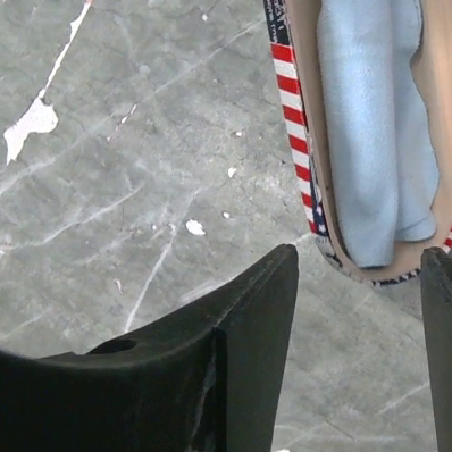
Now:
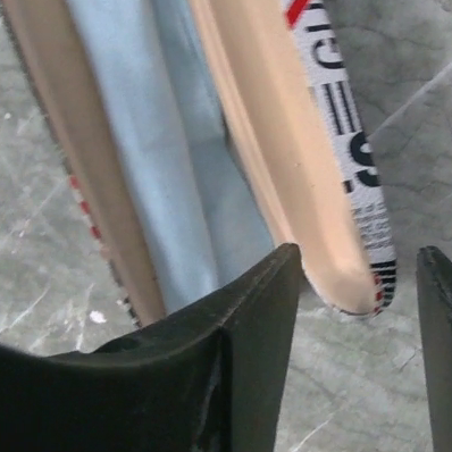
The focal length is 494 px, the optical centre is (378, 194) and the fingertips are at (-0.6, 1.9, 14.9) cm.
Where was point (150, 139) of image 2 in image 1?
[365, 29]
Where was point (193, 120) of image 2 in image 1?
[398, 23]
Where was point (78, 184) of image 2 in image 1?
[297, 58]
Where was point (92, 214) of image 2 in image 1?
[300, 93]
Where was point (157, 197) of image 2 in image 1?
[361, 95]
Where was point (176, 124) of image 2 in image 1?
[388, 21]
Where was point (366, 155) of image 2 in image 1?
out of view
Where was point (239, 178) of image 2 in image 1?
[419, 99]
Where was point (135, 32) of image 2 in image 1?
out of view
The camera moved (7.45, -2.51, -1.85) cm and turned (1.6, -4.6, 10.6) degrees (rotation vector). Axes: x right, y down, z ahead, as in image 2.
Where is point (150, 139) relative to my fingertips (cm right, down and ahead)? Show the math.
Match in image 1: (365, 29)
Lens distortion: small
Corrected for the turn = (365, 29) rotated by (-1.6, 4.6, -10.6) degrees = (376, 46)
Shift in x = 376 − 150 = 226 px
Pixels from centre = 376 − 378 = -2 px
Depth = (focal length × move right − pixels from centre × move ahead) / shift = (494 × 7.45 − (-2) × (-1.85)) / 226 = (3680.3 − 3.7) / 226 = 3676.6 / 226 = 16.3 cm
Right of the camera = (x − centre x) × depth / focal length = (150 − 378) × 16.3 / 494 = -7.5 cm
Down from the camera = (y − centre y) × depth / focal length = (139 − 194) × 16.3 / 494 = -1.8 cm
Offset = (right, down, depth) − fingertips = (-7.5, -1.8, 16.3) − (-0.6, 1.9, 14.9) = (-6.9, -3.7, 1.4) cm
Is that point where the fingertips would close? no
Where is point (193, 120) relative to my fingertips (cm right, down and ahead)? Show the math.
Match in image 1: (398, 23)
Lens distortion: small
Corrected for the turn = (398, 23) rotated by (-1.6, 4.6, -10.6) degrees = (407, 33)
Shift in x = 407 − 193 = 214 px
Pixels from centre = 407 − 378 = 29 px
Depth = (focal length × move right − pixels from centre × move ahead) / shift = (494 × 7.45 − 29 × (-1.85)) / 214 = (3680.3 − (-53.65)) / 214 = 3733.95 / 214 = 17.4 cm
Right of the camera = (x − centre x) × depth / focal length = (193 − 378) × 17.4 / 494 = -6.5 cm
Down from the camera = (y − centre y) × depth / focal length = (120 − 194) × 17.4 / 494 = -2.6 cm
Offset = (right, down, depth) − fingertips = (-6.5, -2.6, 17.4) − (-0.6, 1.9, 14.9) = (-5.9, -4.5, 2.5) cm
Is that point where the fingertips would close? no
